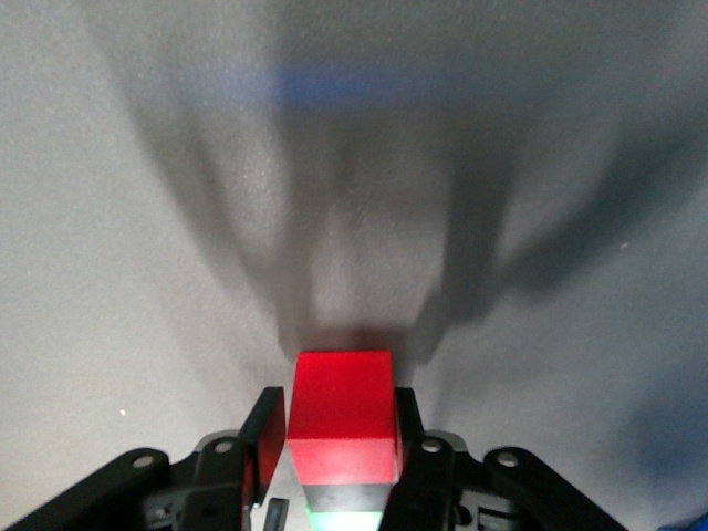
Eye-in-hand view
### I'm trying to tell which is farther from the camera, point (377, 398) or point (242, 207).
My answer is point (377, 398).

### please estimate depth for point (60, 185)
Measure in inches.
Estimated at 4.5 in.

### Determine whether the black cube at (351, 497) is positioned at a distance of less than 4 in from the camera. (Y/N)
N

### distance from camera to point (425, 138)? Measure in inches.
Point (425, 138) sits about 4.1 in away.

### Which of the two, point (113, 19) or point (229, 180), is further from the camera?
Point (229, 180) sits farther back.

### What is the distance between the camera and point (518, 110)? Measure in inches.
Looks like 4.0 in.

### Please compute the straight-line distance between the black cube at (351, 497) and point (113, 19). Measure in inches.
About 6.5 in apart.

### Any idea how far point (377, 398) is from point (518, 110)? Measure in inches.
Straight line: 3.9 in.

